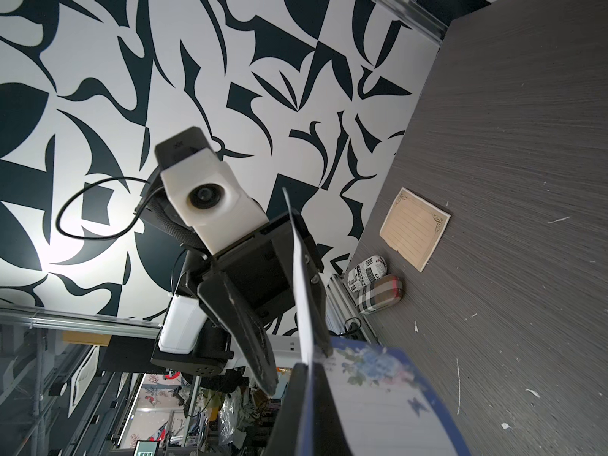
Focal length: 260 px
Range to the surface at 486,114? 46.8cm
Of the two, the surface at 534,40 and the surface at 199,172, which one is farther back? the surface at 534,40
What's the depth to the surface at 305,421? 6.5cm
